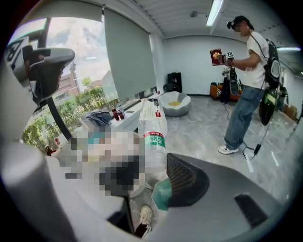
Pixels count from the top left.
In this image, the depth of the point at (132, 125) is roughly 114.3 centimeters.
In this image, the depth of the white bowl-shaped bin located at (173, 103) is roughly 169.9 centimeters.
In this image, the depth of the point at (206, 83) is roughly 235.9 centimeters.
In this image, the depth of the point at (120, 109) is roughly 97.8 centimeters.
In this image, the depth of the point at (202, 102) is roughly 210.2 centimeters.
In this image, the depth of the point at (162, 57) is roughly 206.1 centimeters.
